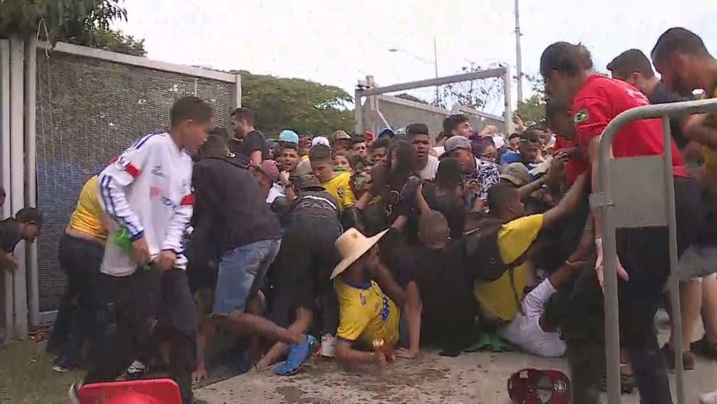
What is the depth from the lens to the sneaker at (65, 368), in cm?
558.2
